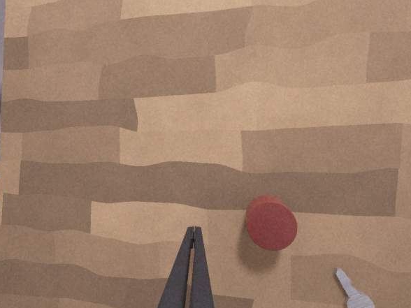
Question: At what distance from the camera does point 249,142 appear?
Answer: 15.9 centimeters, roughly.

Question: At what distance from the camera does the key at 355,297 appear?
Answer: 13.5 centimeters, roughly.

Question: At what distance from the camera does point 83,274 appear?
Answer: 18.5 centimeters, roughly.

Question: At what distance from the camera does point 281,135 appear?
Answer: 15.4 centimeters, roughly.

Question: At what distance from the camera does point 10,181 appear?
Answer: 20.7 centimeters, roughly.

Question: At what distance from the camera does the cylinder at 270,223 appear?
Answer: 12.9 centimeters, roughly.

